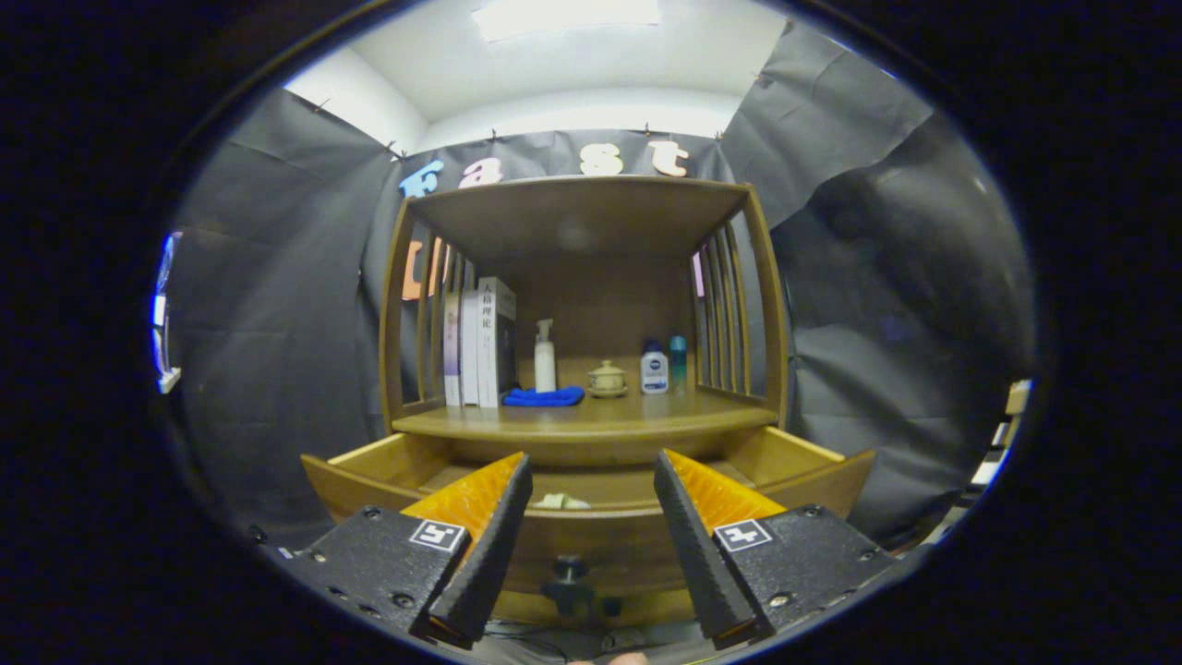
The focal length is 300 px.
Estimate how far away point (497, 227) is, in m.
0.50
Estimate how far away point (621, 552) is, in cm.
17.0
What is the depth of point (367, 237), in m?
1.04
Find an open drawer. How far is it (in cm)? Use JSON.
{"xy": [591, 540], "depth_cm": 16.9}
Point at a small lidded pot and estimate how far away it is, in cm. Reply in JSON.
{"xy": [607, 377], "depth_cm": 60.4}
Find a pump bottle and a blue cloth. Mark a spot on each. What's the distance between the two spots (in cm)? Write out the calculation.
Pump bottle: pixel (545, 356), depth ≈ 63.6 cm
Blue cloth: pixel (543, 397), depth ≈ 53.3 cm
Difference across the image ≈ 8.2 cm
Depth difference = 63.6 − 53.3 = 10.3 cm
Total distance = √(difference across the image² + depth difference²) = √(8.2² + 10.3²) = 13.2 cm
